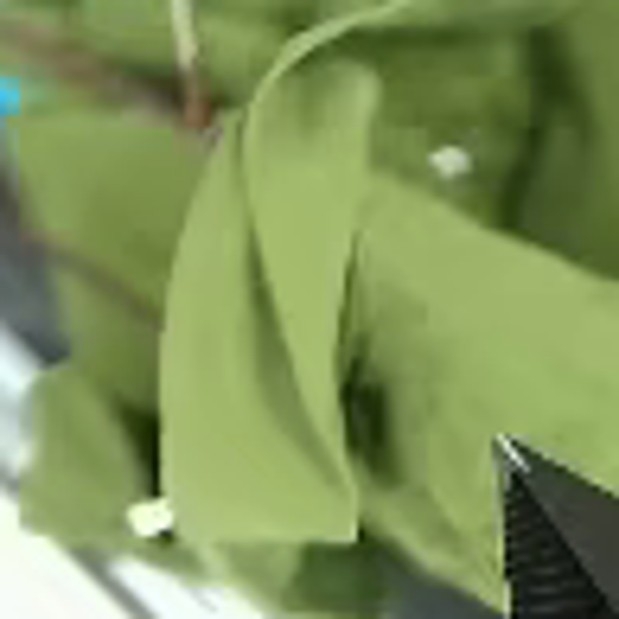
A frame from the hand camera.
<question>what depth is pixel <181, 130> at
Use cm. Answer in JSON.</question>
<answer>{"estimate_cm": 51.1}</answer>
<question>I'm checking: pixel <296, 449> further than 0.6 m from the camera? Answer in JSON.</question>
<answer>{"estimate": false}</answer>
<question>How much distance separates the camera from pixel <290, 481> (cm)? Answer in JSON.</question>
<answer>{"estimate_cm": 32.1}</answer>
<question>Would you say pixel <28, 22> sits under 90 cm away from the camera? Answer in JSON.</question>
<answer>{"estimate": true}</answer>
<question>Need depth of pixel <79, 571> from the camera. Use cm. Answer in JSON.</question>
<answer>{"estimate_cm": 55.3}</answer>
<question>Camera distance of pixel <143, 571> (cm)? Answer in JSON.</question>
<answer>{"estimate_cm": 55.0}</answer>
